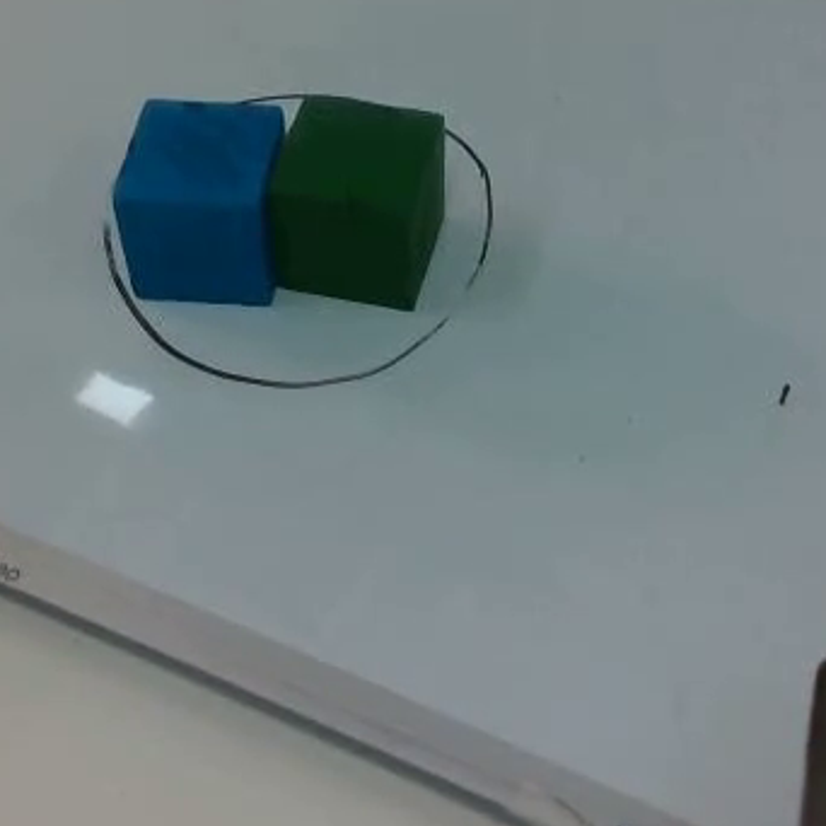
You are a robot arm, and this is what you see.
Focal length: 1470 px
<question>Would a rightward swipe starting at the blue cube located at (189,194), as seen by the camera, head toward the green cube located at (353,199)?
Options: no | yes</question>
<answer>yes</answer>
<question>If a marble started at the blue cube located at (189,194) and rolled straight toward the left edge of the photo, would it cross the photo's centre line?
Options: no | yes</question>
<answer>no</answer>
